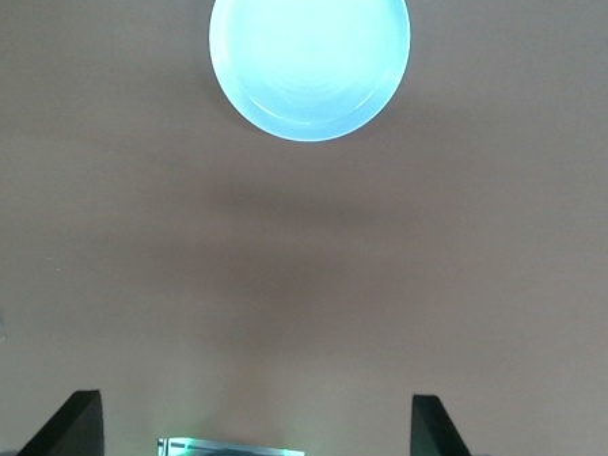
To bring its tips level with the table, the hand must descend 39.7 centimeters.
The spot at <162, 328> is 0.0 centimeters above the table.
